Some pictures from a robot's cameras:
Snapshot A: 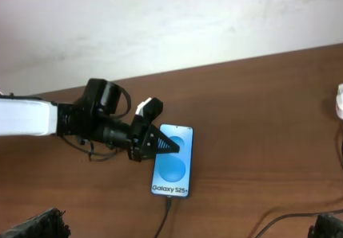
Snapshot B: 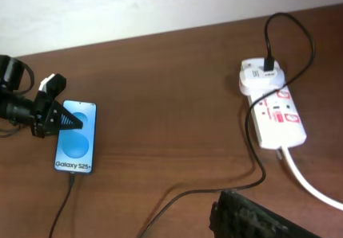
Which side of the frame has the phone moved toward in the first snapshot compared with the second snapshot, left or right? right
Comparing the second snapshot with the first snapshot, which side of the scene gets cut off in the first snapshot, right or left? right
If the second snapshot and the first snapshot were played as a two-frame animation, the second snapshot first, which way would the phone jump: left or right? right
